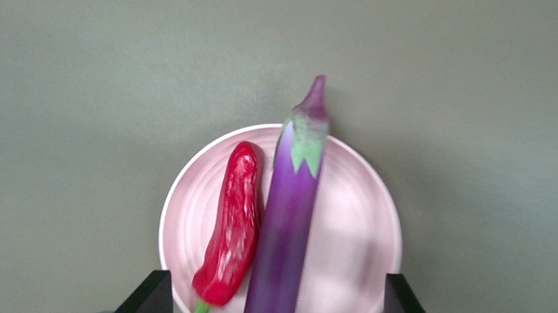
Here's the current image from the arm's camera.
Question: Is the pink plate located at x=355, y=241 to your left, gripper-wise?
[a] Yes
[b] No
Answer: [b] No

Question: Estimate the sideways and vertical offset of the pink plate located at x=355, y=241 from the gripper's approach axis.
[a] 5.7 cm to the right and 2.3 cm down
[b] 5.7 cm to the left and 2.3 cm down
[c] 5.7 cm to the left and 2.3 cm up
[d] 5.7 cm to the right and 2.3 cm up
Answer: [a] 5.7 cm to the right and 2.3 cm down

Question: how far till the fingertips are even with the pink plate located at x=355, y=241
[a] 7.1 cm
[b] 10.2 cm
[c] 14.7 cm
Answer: [c] 14.7 cm

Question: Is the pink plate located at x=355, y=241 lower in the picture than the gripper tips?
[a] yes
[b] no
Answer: [b] no

